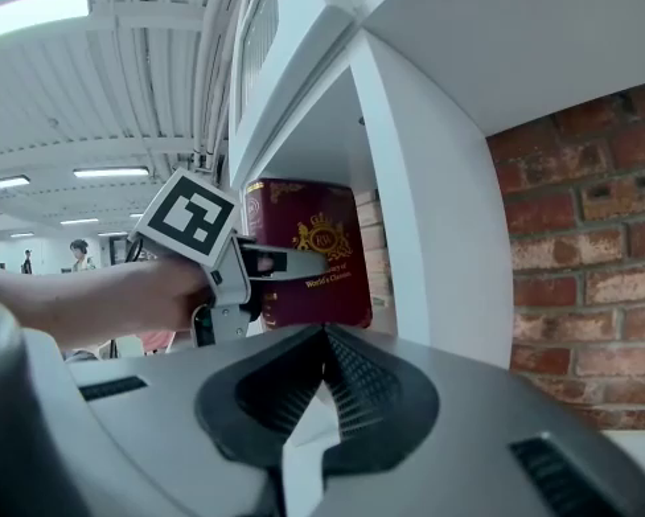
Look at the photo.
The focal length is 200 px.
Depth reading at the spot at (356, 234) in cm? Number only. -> 29.0
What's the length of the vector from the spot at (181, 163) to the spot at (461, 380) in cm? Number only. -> 407.8
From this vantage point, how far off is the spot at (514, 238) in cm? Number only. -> 23.1
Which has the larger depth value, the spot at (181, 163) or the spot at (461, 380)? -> spot at (181, 163)
